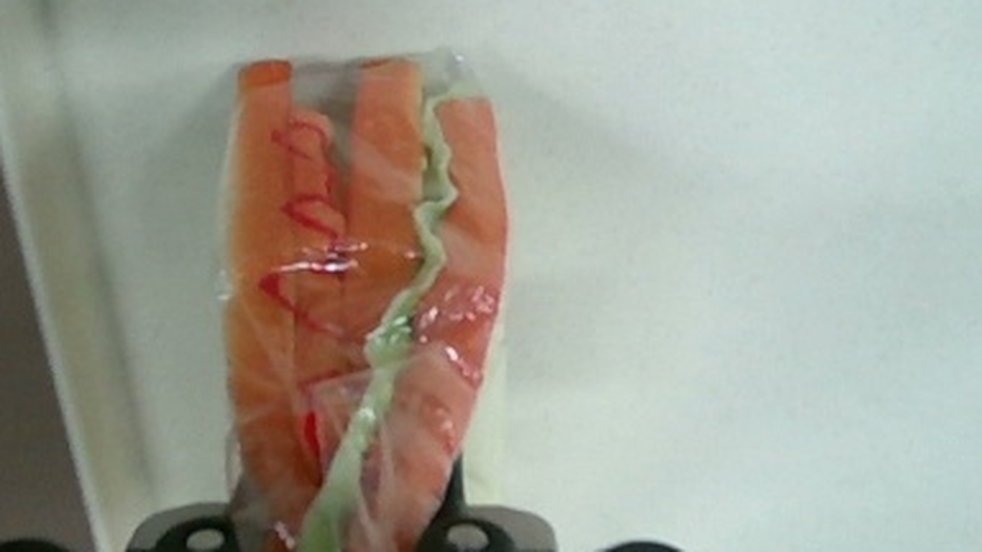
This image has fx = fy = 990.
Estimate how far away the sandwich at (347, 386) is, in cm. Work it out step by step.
Real span ≈ 3.4 cm
Edges: (229, 382), (477, 392)
Apparent span = √((477 - 229)² + (392 - 382)²) = 248 px
Depth = focal length · real span / apparent span = 990 · 3.4 / 248 = 13.6 cm
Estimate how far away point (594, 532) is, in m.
0.249
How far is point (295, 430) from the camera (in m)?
0.128
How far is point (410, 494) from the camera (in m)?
0.123
